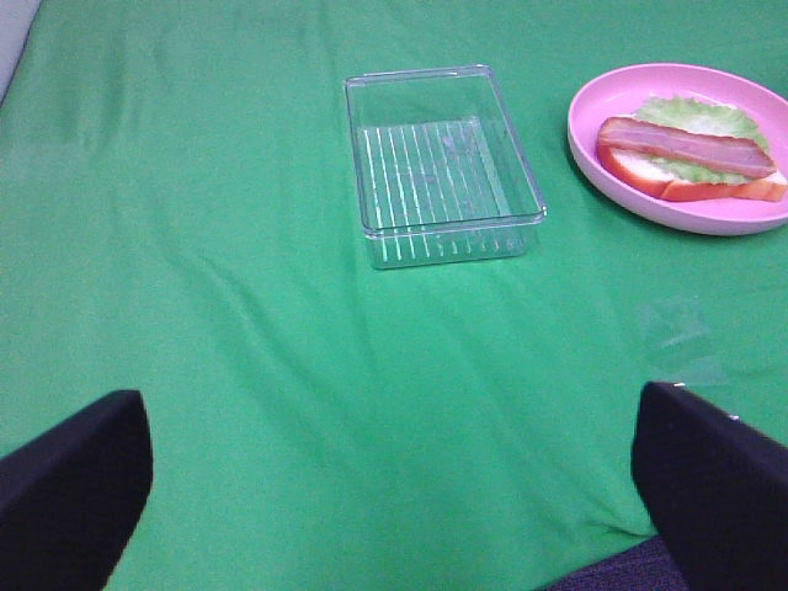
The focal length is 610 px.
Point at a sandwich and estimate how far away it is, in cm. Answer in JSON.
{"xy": [680, 148], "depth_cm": 50.2}
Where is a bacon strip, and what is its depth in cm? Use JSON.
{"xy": [727, 154], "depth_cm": 49.9}
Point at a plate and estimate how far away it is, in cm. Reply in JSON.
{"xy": [619, 91], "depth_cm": 57.7}
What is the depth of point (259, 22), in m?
0.691
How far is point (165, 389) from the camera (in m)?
0.399
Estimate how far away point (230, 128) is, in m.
0.571
